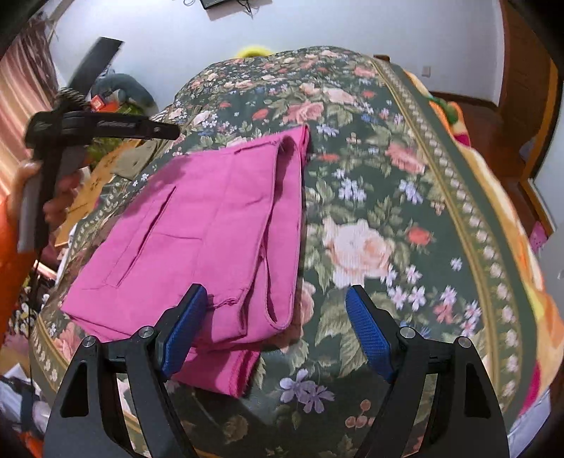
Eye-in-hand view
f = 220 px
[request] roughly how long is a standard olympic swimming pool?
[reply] 50 metres
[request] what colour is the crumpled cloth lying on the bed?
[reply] The crumpled cloth is pink.
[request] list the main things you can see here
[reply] Pink cloth, floral bedspread, black gripper, wall, curtain
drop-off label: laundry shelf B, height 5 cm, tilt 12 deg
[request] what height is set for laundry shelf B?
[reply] The height for laundry shelf B is 5 cm.
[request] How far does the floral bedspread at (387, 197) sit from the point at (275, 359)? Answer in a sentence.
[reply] My estimate is 16.0 cm.
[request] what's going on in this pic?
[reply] A black gripper is held over a bed with a dark floral cover and a crumpled pink cloth on it, while another black device is held up at the left.
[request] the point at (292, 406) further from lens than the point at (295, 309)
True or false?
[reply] false
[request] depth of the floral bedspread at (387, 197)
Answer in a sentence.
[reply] I'd say 17.6 cm.
